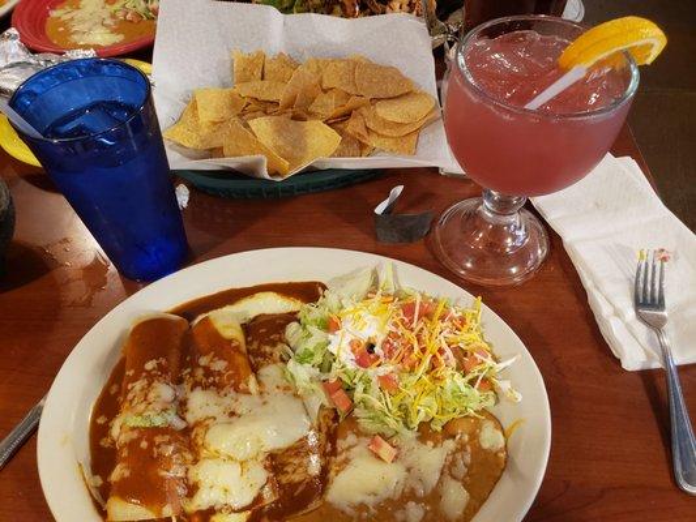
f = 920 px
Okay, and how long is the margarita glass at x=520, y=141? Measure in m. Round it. About 0.16 meters
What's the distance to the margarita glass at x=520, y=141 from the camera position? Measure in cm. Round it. About 53 centimeters
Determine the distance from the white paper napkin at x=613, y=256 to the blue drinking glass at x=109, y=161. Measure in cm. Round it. About 32 centimeters
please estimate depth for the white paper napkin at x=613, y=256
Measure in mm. About 590 millimeters
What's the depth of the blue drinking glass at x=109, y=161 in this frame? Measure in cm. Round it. About 53 centimeters
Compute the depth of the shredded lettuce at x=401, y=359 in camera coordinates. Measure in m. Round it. About 0.54 meters
